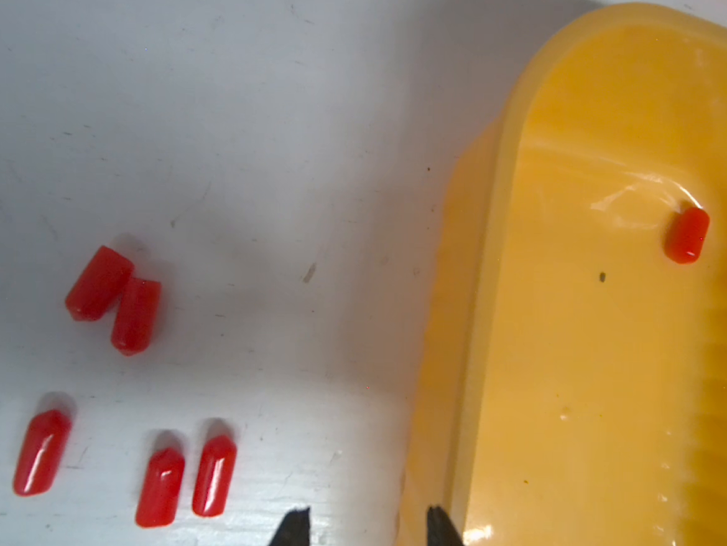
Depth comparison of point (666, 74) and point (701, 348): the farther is point (701, 348).
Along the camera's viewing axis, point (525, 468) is 17.2cm out.
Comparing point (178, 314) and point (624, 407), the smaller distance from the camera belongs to point (178, 314).
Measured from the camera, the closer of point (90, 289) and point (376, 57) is point (90, 289).
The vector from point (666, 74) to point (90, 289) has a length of 19.7cm.
